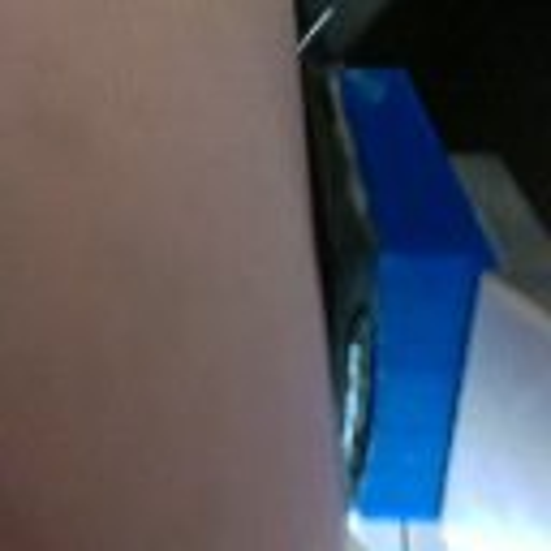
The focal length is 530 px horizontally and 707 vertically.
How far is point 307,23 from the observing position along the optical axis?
362 millimetres

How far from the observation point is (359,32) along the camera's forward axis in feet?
1.204

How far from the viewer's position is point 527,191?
0.957 ft
